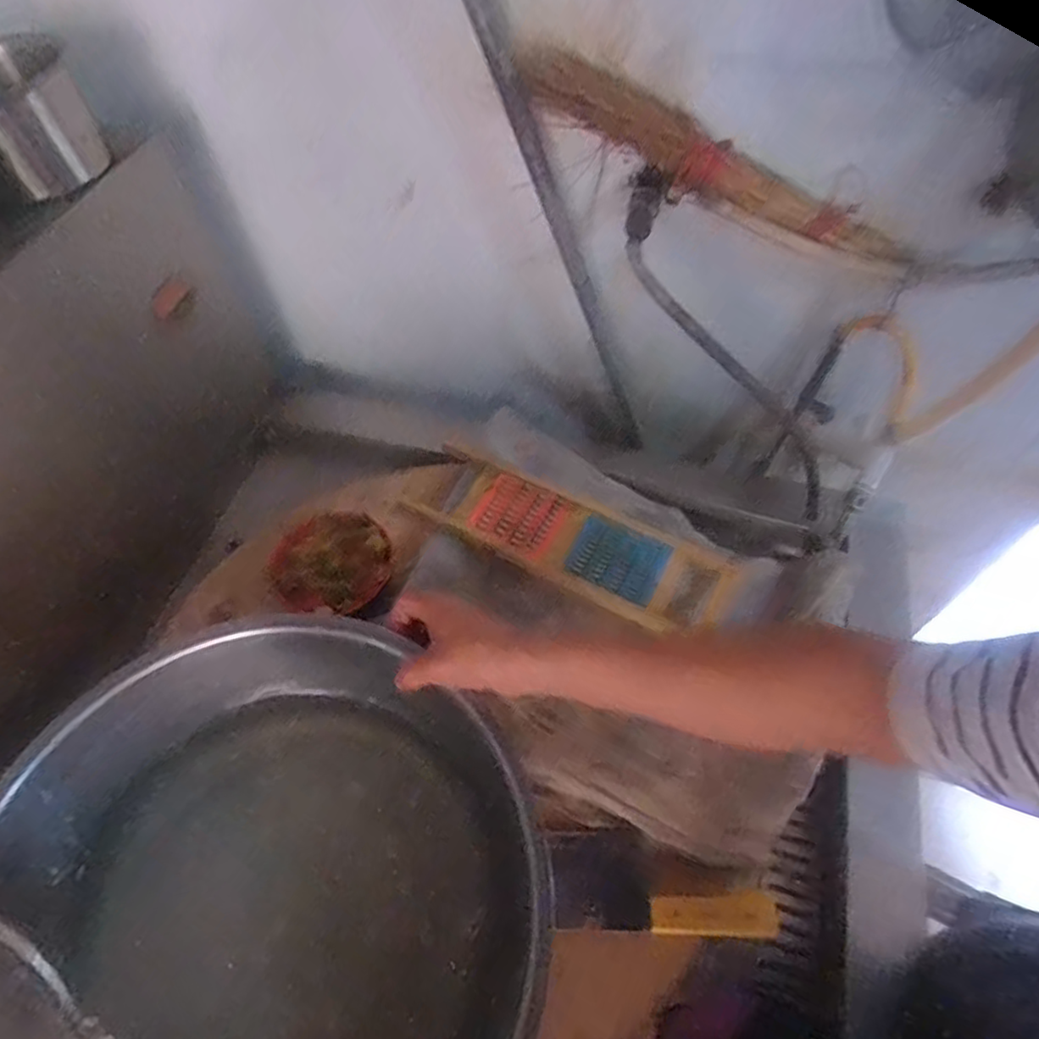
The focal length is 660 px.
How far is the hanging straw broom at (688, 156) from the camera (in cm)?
57.9
